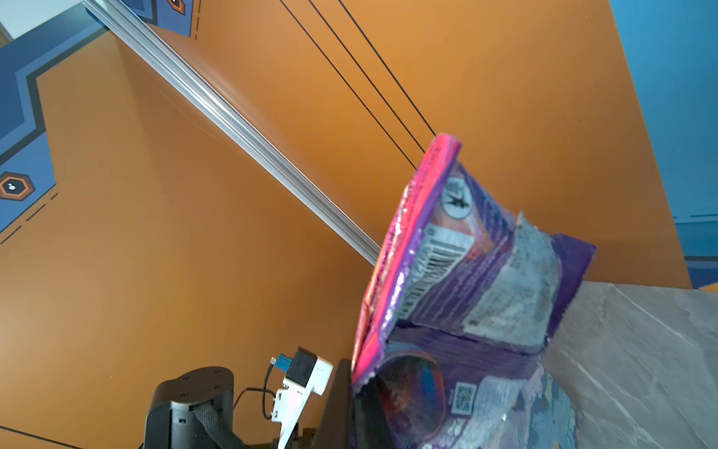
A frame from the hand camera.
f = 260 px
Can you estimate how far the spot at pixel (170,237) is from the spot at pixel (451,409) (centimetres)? approx. 63.1 centimetres
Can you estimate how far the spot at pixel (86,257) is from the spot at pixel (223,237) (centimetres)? approx. 23.1 centimetres
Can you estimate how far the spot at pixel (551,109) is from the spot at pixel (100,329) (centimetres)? approx. 77.6 centimetres
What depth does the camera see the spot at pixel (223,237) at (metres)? approx. 0.610 metres
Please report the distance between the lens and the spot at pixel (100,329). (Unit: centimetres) approx. 47.8 centimetres
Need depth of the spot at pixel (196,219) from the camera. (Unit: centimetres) approx. 58.0 centimetres
